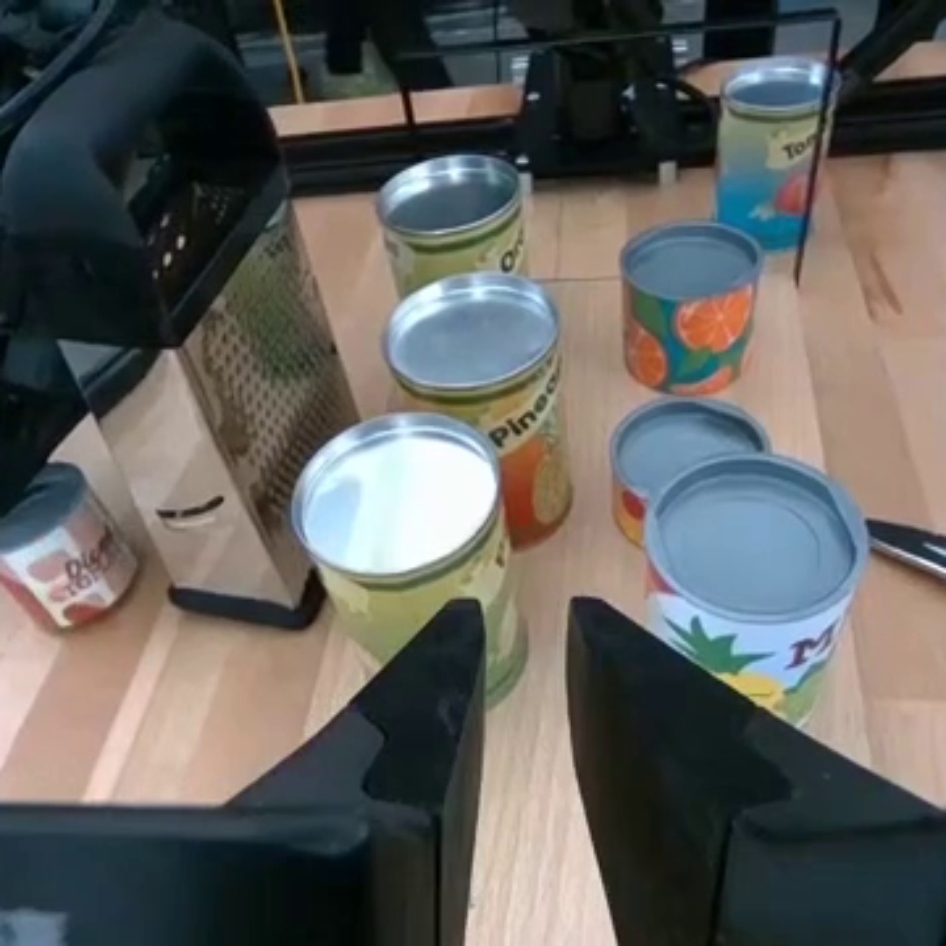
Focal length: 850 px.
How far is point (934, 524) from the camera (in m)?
0.398
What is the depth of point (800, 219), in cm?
53.5
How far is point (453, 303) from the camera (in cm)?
33.1
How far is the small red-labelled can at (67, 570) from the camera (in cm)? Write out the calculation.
Actual span: about 7.0 cm
Opposite edges: (19, 500), (100, 616)
Apparent span = sqrt((100 - 19)^2 + (616 - 500)^2) = 141 px
Depth = focal length * actual span / apparent span = 850 * 7.0 / 141 = 42.2 cm
